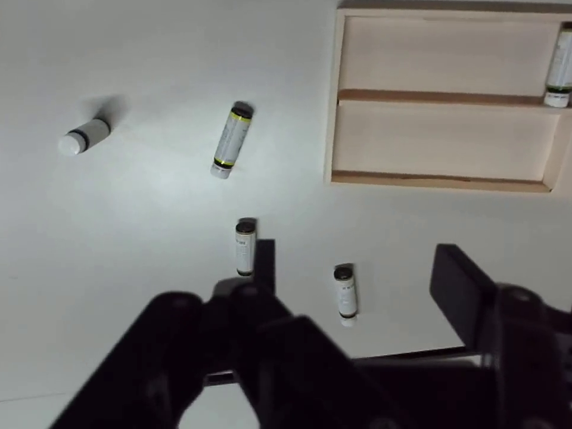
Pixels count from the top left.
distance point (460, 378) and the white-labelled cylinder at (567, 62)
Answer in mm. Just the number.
457
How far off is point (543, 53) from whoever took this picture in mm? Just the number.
451
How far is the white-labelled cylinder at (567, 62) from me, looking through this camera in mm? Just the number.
436
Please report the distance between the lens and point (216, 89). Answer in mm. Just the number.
472
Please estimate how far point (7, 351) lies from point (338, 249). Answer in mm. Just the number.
494
